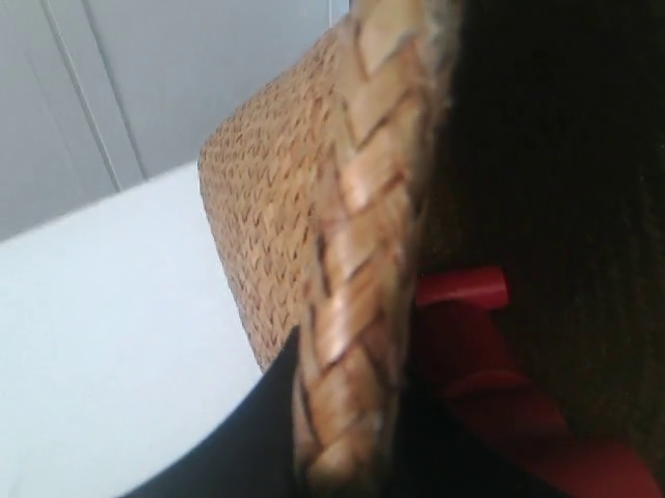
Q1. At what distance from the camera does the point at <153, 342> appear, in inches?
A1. That's 20 inches.

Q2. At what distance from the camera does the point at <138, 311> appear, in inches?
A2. That's 21 inches.

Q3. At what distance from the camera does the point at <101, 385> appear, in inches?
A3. That's 19 inches.

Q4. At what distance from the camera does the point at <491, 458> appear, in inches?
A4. That's 3 inches.

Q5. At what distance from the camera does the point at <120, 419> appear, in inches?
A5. That's 18 inches.

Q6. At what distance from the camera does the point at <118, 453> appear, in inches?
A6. That's 17 inches.

